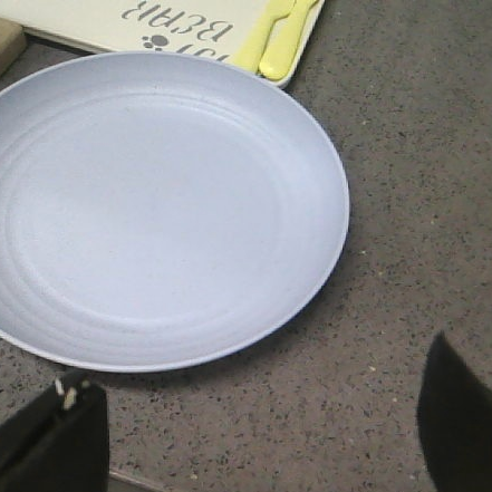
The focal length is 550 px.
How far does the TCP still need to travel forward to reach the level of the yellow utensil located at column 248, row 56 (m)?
0.341

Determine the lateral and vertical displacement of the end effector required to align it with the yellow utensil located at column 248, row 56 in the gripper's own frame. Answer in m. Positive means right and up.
(-0.006, 0.065)

